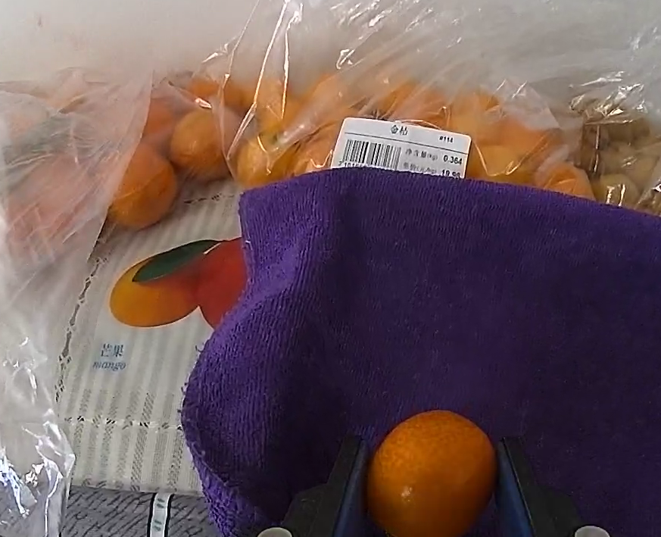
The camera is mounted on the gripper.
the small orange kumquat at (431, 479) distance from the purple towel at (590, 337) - 9.5 cm.
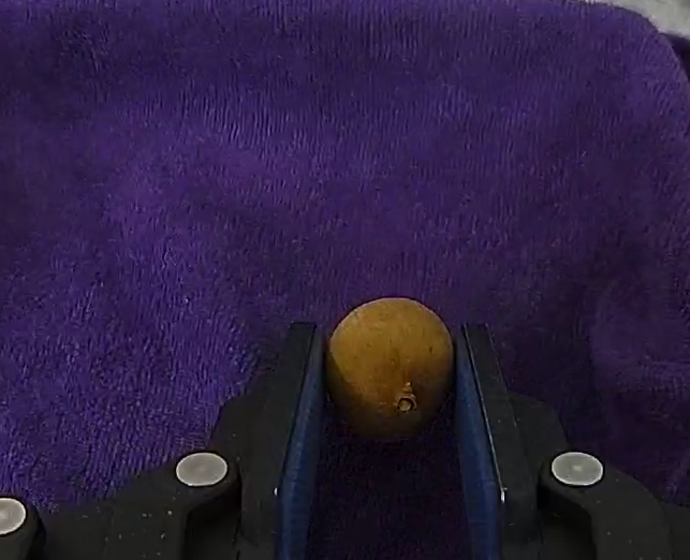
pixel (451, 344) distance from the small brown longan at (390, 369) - 1.2 cm.
